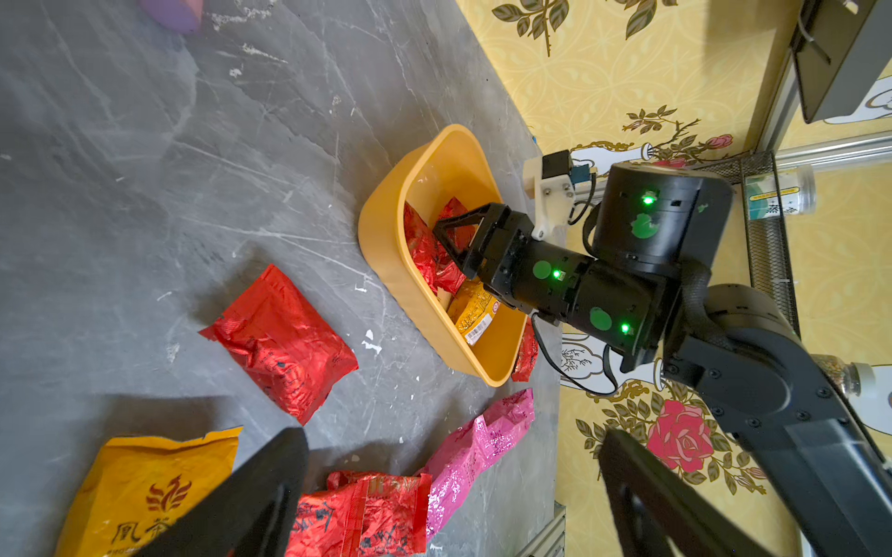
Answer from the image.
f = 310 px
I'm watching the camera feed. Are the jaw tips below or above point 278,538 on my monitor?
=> above
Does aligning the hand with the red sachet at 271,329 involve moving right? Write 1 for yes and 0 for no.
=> 0
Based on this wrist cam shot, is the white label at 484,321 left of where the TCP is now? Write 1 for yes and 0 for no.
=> 0
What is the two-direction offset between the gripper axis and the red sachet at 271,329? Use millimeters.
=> 106 to the left, then 25 down
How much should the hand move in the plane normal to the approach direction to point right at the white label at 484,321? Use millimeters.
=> 45 to the right, then 134 down
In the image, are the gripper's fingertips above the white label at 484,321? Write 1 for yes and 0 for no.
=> 0
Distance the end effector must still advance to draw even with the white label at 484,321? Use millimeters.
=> 248
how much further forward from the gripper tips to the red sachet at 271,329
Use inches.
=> 3.5
